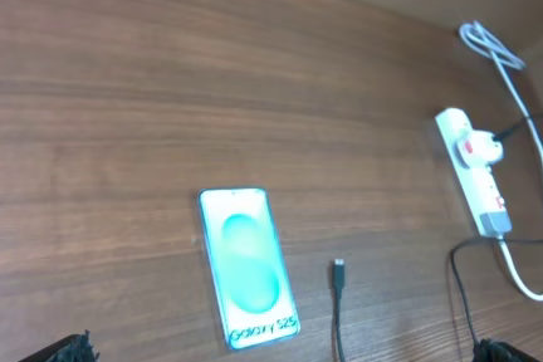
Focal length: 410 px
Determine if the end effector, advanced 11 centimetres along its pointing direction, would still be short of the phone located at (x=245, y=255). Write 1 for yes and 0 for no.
1
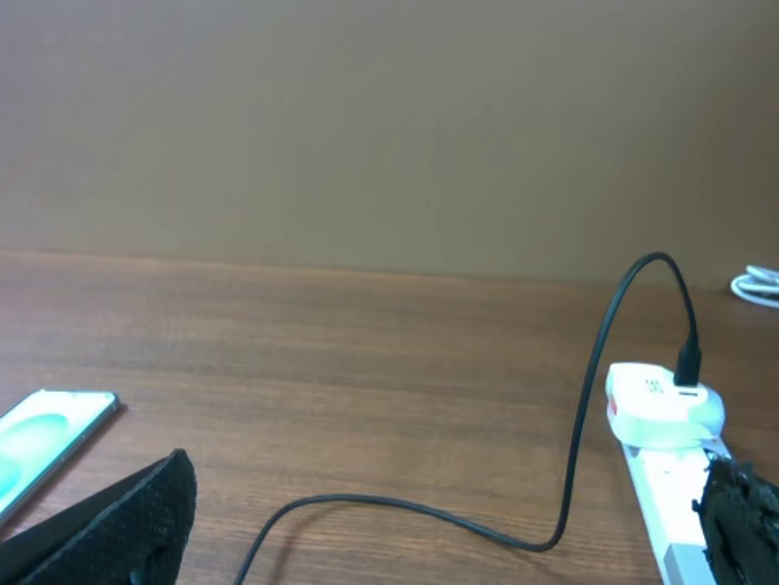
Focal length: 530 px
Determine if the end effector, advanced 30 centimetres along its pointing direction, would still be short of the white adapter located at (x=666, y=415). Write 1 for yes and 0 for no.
0
